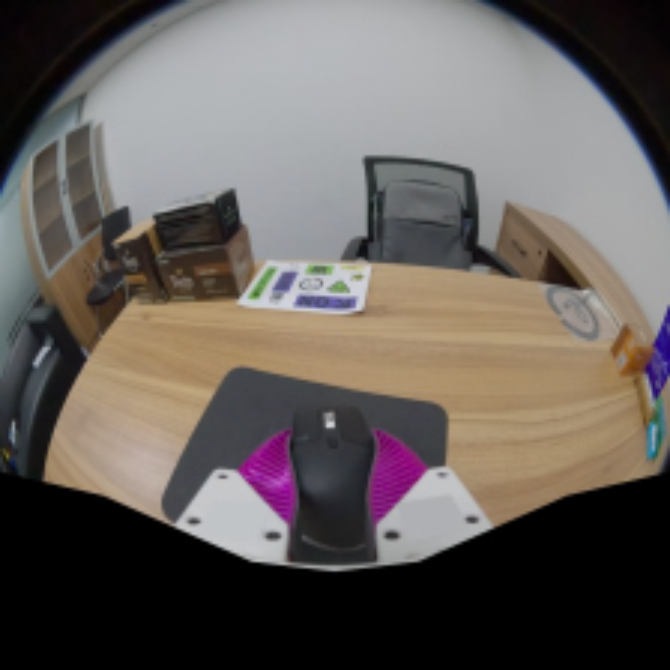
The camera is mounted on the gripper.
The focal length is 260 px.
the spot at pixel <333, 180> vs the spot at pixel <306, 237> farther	the spot at pixel <306, 237>
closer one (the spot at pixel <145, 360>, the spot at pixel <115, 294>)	the spot at pixel <145, 360>
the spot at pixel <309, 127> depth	1.10 m
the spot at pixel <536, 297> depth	0.39 m
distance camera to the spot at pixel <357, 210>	1.44 m
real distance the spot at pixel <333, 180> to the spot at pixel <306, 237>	0.42 m
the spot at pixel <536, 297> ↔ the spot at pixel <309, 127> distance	1.39 m
